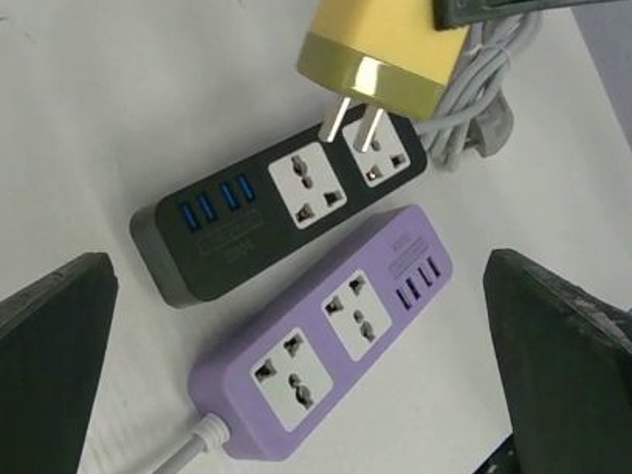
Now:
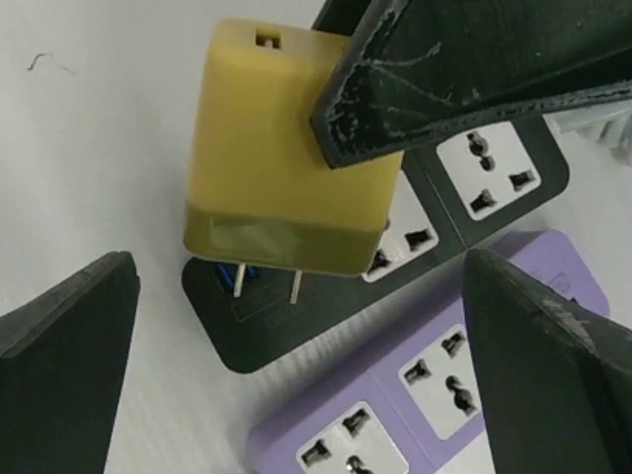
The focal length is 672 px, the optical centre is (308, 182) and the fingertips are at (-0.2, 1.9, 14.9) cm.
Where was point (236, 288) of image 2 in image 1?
[202, 226]
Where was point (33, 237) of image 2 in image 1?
out of view
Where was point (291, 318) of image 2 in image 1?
[244, 255]
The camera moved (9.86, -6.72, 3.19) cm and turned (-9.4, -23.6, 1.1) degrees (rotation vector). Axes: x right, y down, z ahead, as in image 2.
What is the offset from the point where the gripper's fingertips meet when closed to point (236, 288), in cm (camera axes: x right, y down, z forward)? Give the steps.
Match in image 1: (202, 226)
Lens distortion: small
Corrected for the turn = (202, 226) rotated by (9.4, 23.6, -1.1) degrees = (484, 113)
Parallax in x = 484 − 236 = 248 px
Pixels from centre = 484 − 308 = 176 px
Depth = (focal length × move right − pixels from centre × move ahead) ÷ parallax = (672 × 9.86 − 176 × 3.19) ÷ 248 = (6625.92 − 561.44) ÷ 248 = 6064.48 ÷ 248 = 24.5 cm
Right of the camera = (x − centre x) × depth ÷ focal length = (236 − 308) × 24.5 ÷ 672 = -2.6 cm
Down from the camera = (y − centre y) × depth ÷ focal length = (288 − 182) × 24.5 ÷ 672 = 3.9 cm
From the fingertips = (right, down, depth) − fingertips = (-2.6, 3.9, 24.5) − (-0.2, 1.9, 14.9) = (-2.4, 2.0, 9.6) cm
Between the fingers? no
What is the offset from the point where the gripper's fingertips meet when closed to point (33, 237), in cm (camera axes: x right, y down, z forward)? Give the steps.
Match in image 1: out of view, so can't triangulate
Depth by eye ≈ 26.2 cm
Right of the camera = (x − centre x) × depth ÷ focal length = (33 − 308) × 26.2 ÷ 672 = -10.7 cm
Down from the camera = (y − centre y) × depth ÷ focal length = (237 − 182) × 26.2 ÷ 672 = 2.1 cm
From the fingertips = (right, down, depth) − fingertips = (-10.7, 2.1, 26.2) − (-0.2, 1.9, 14.9) = (-10.5, 0.2, 11.3) cm
Between the fingers? no
